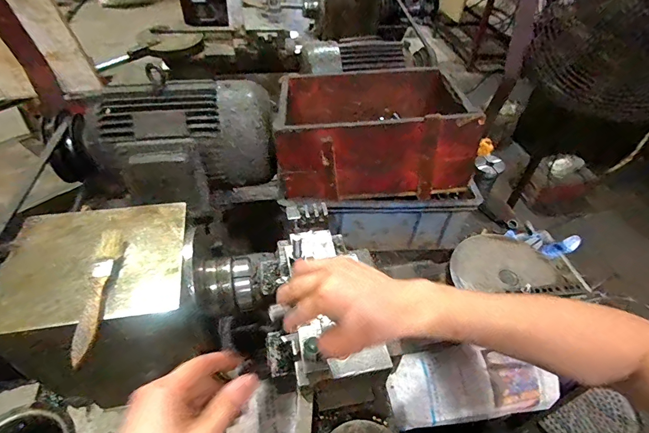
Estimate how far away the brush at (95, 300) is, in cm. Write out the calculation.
Edge pixels: (118, 230), (72, 367)
Physical span parallel to the image plane ≈ 13.8 cm
Span in the image = √((118 - 72)² + (367 - 230)²) = 145 px
Focal length ≈ 370 px
Depth = focal length · physical span / span in the image = 370 · 13.8 / 145 = 35.2 cm
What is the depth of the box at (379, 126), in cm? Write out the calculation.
Edge pixels: (274, 137), (484, 132)
Physical span parallel to the image plane ≈ 41.0 cm
Span in the image = √((484 - 274)² + (137 - 132)²) = 210 px
Depth = focal length · physical span / span in the image = 370 · 41.0 / 210 = 72.2 cm
